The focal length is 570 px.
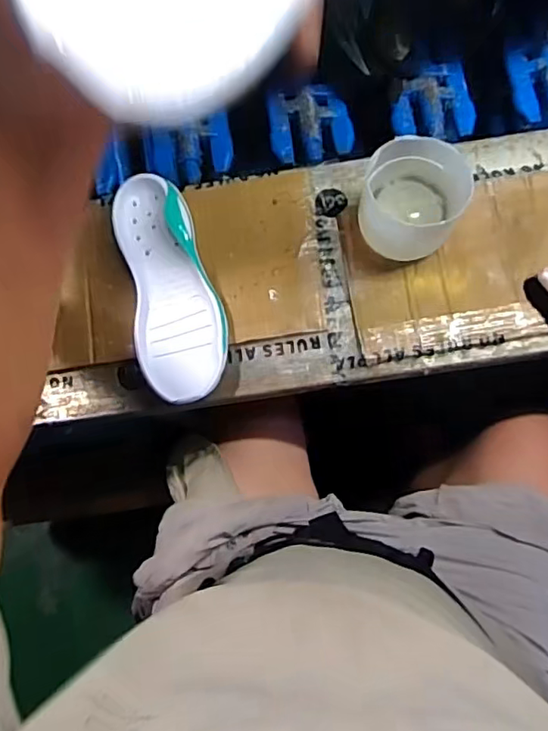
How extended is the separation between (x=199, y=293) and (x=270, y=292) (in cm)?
7.2

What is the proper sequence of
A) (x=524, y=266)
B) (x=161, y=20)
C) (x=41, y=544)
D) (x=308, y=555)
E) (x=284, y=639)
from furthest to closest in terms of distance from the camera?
(x=41, y=544) > (x=524, y=266) > (x=308, y=555) > (x=284, y=639) > (x=161, y=20)

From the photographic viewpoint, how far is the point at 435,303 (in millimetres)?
572

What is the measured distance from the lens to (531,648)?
565 millimetres

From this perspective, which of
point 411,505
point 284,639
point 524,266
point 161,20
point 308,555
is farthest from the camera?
point 411,505

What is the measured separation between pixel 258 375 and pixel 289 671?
292 mm

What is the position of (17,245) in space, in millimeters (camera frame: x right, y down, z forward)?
(-119, -56, 265)

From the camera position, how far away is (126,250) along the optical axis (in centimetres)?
56.8

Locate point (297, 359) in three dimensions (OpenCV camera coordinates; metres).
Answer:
(0.023, -0.006, 0.575)

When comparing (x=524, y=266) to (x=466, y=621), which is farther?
(x=524, y=266)

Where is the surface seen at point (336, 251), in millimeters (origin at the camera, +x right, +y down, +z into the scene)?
(64, -117, 586)

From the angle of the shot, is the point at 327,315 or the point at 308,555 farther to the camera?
the point at 327,315

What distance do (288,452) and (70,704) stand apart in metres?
0.458

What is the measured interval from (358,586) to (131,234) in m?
0.390

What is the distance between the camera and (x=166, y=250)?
1.876 ft

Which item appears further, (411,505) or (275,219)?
(411,505)

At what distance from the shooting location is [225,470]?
654 millimetres

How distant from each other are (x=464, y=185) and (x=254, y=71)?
356mm

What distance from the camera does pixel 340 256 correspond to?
58.4 centimetres

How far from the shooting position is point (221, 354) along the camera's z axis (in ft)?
1.828

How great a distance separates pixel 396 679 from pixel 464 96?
60.0cm

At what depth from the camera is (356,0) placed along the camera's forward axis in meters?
0.600

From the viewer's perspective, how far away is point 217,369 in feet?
1.818
